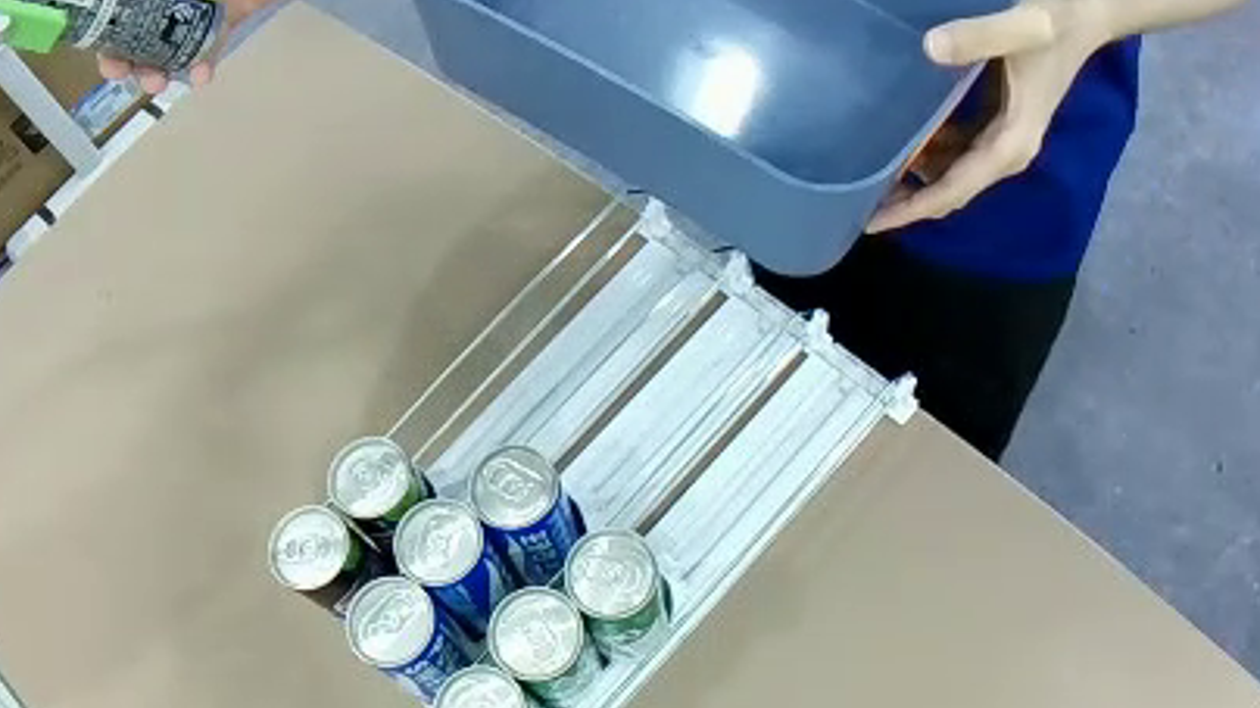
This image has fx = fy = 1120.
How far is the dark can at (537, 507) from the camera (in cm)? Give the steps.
Actual size ≈ 4.5 cm
Endpoints: (496, 535), (564, 490)
Size in pixels = √((564 - 496)² + (535 - 490)²) = 82 px
Distance from the camera = focal length · actual size / size in pixels = 1120 · 4.5 / 82 = 61.5 cm
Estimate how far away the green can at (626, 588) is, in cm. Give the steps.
Actual size ≈ 4.5 cm
Endpoints: (585, 610), (660, 572)
Size in pixels = √((660 - 585)² + (610 - 572)²) = 84 px
Distance from the camera = focal length · actual size / size in pixels = 1120 · 4.5 / 84 = 60.0 cm
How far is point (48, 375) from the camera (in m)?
0.88
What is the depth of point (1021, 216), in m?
0.79
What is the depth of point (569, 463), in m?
0.78
